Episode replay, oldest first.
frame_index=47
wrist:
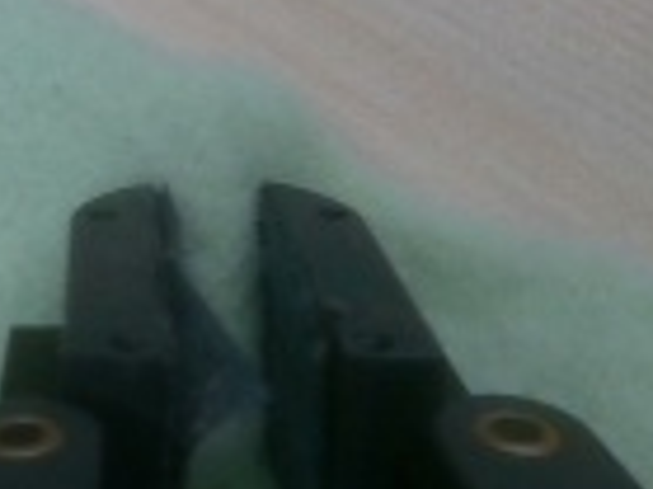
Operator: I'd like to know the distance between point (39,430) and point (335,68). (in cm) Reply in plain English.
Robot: My estimate is 8.0 cm.
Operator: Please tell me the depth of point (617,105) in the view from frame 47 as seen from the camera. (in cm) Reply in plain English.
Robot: About 13.9 cm from the camera.
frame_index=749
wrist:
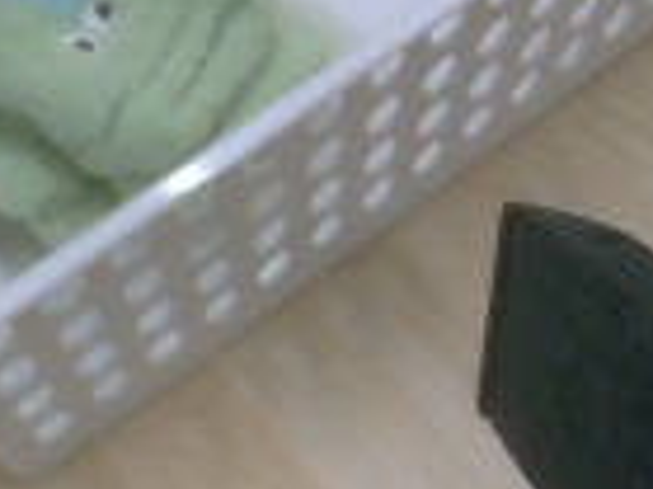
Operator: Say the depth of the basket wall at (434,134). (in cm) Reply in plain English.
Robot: It's 23.5 cm away.
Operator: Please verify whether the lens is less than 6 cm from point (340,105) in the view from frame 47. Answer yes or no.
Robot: No
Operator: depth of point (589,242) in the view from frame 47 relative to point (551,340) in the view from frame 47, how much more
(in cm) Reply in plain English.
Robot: Looks like 2.8 cm.
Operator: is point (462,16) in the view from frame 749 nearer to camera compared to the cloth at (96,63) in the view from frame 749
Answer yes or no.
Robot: Yes
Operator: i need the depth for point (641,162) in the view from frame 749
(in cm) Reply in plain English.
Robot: I'd estimate 26.8 cm.
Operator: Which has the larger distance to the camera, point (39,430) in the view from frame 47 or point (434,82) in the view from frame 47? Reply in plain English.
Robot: My answer is point (434,82) in the view from frame 47.
